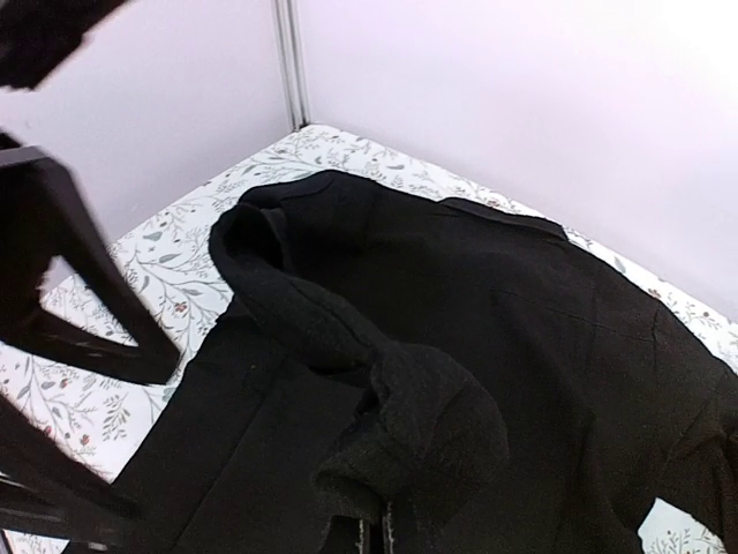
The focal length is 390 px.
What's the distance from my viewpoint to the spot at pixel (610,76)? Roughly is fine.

13 inches

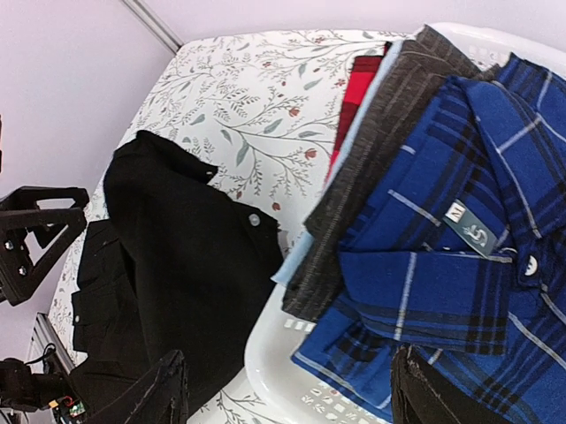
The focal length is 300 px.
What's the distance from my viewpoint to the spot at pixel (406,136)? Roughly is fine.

7 inches

